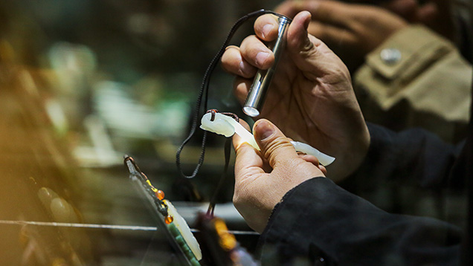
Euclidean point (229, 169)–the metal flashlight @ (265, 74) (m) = 0.091
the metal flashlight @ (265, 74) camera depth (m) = 0.483
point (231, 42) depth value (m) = 0.486
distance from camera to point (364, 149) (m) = 0.524
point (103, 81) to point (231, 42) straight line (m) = 0.117
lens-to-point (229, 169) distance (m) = 0.499
